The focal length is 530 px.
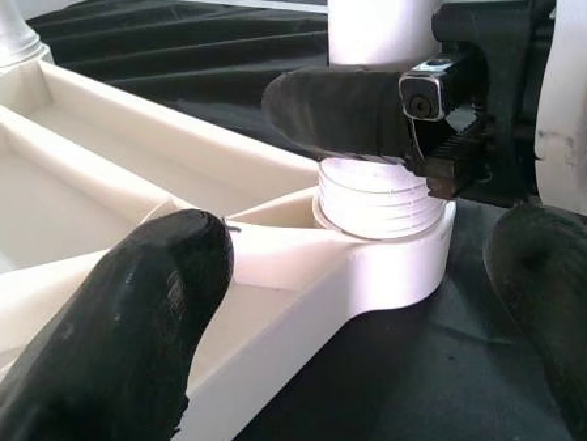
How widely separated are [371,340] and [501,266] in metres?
0.124

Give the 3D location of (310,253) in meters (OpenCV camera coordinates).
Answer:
(0.007, 0.013, 0.203)

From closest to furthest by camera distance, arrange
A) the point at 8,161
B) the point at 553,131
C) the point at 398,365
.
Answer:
the point at 553,131 → the point at 398,365 → the point at 8,161

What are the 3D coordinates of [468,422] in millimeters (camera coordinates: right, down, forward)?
(60, 69, 178)

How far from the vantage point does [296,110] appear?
0.574 ft

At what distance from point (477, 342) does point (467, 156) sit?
99 millimetres

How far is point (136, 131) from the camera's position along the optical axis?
33.8cm

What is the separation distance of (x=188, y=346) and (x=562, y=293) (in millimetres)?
56

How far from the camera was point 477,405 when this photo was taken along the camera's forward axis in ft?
0.599

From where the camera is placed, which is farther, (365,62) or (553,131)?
(365,62)

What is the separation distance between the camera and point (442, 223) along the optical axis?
0.687 ft

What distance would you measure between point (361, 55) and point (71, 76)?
283mm

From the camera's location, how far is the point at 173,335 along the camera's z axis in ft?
0.246

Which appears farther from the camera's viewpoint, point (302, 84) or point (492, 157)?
point (302, 84)

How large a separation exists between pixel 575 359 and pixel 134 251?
2.50 inches

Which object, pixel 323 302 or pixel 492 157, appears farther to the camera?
pixel 323 302

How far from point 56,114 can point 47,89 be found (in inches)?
0.93

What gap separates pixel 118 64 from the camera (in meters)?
0.508

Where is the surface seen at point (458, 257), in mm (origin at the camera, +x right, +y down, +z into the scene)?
(76, 17, 241)

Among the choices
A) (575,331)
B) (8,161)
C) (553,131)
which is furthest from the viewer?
(8,161)

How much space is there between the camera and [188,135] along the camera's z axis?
11.71 inches

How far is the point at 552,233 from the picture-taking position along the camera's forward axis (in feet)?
0.261

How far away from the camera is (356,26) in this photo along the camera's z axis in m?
0.162
